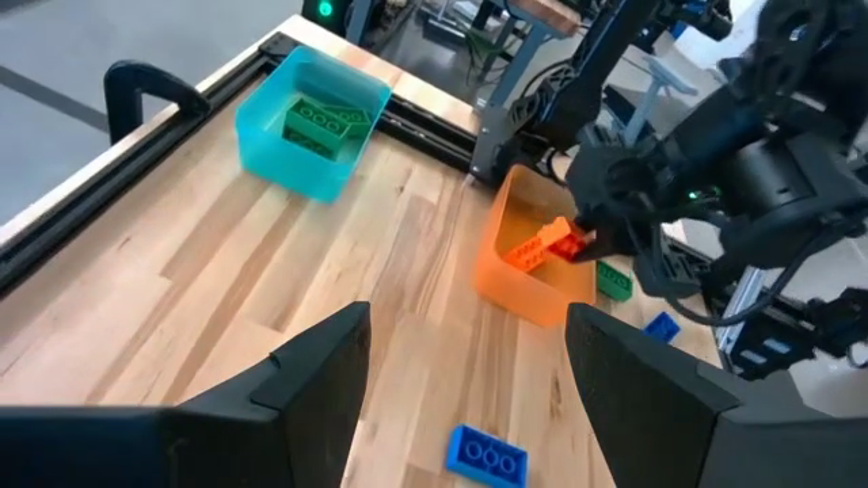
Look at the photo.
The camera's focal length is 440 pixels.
Suppose the image is rotated so its left edge becomes the top edge. Would the blue block seen at <483, 458> be below or above the green block seen at <312, 121>?
=> Below
Drawing a vertical divider line midway between the green block seen at <312, 121> and the blue block seen at <483, 458>, which side of it is the green block seen at <312, 121> on, left or right?
=> Left
